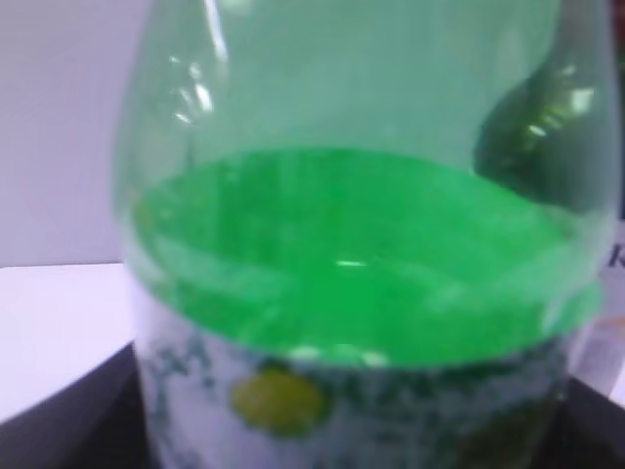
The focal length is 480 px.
distance from camera to the spot at column 1, row 323	9.3 inches
the spot at column 21, row 282 depth from viewpoint	10.6 inches
Euclidean distance the spot at column 10, row 87 to the spot at column 1, row 323	5.3 inches
3D distance between the spot at column 86, row 219 and the spot at column 21, row 282	2.7 inches
sensor-to-spot at column 46, row 290 distance	10.4 inches
depth of the spot at column 574, row 397	3.2 inches
extra camera distance the spot at column 86, row 219 compared to the spot at column 10, row 87	1.9 inches
